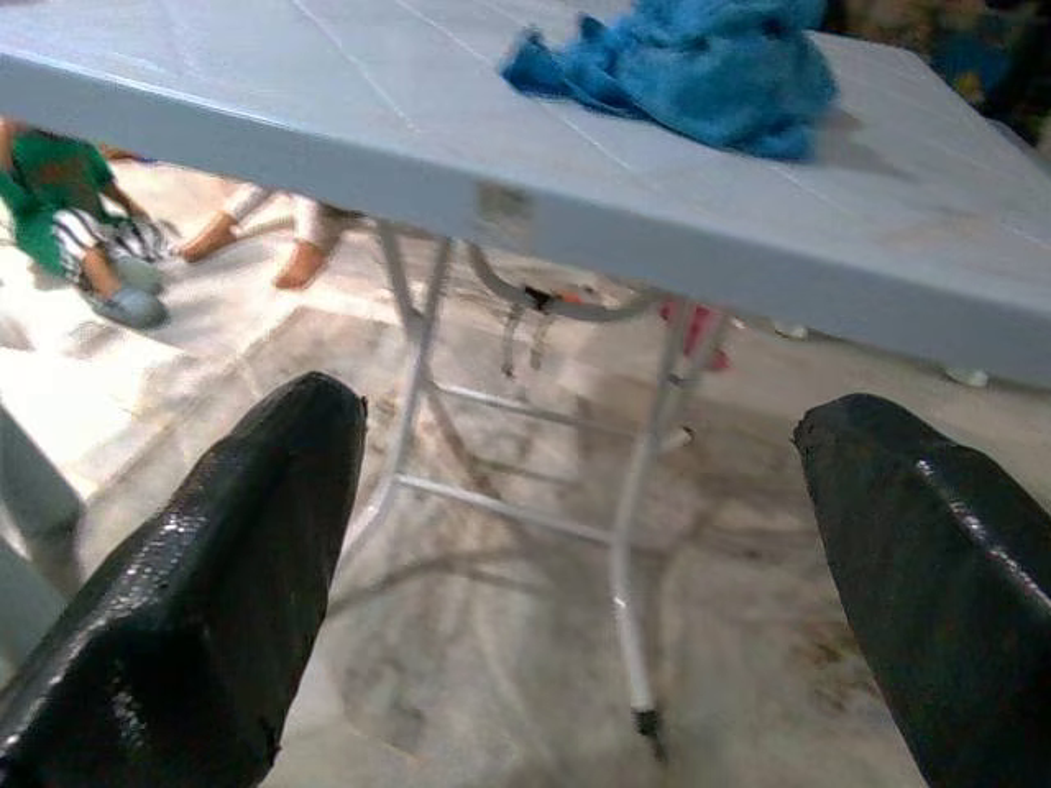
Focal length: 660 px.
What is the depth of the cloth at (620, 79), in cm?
39.6
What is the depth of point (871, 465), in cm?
8.2
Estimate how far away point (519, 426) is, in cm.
117.1
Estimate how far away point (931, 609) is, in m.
0.07
